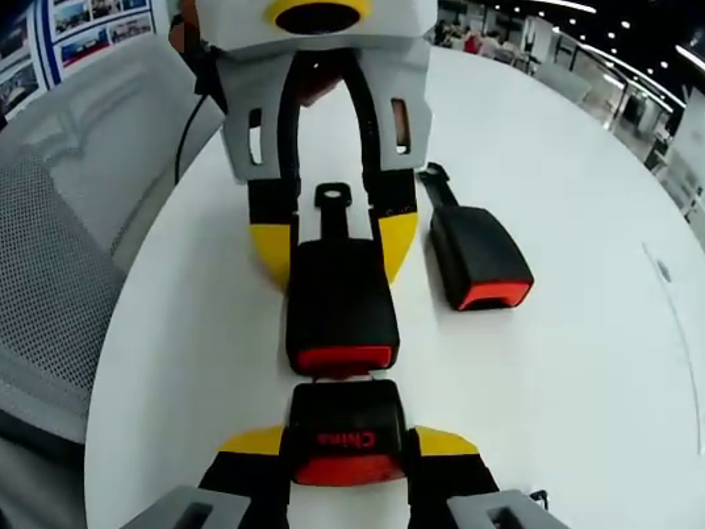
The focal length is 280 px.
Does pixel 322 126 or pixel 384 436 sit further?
pixel 322 126

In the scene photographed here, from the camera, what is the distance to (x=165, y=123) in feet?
0.957

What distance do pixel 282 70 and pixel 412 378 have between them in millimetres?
163

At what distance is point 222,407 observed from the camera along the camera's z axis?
0.122 metres

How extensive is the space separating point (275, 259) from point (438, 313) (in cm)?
10.0

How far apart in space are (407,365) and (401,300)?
0.132ft

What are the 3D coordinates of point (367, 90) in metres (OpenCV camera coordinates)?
(0.008, -0.081, 0.112)

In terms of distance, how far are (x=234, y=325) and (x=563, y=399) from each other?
0.212 metres

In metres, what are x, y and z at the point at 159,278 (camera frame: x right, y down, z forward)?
(-0.143, 0.007, 0.172)

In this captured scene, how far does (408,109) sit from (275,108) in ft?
0.201

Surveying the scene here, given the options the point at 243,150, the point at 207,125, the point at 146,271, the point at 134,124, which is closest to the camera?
the point at 243,150

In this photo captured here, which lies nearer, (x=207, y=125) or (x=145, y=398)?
(x=145, y=398)

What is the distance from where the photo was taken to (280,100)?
4.27 inches

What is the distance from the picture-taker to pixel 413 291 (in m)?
0.170

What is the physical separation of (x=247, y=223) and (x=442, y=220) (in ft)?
0.467

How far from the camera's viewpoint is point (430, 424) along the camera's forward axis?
0.397 feet

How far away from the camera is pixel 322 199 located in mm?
211

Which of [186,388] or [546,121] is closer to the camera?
[186,388]

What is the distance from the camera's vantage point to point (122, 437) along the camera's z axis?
10.0 centimetres

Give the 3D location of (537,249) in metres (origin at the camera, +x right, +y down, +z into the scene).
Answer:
(0.155, -0.017, 0.198)

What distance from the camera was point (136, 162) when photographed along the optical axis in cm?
28.0

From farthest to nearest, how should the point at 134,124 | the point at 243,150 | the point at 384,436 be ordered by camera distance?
the point at 134,124, the point at 243,150, the point at 384,436

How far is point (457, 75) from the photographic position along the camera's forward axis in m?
0.575
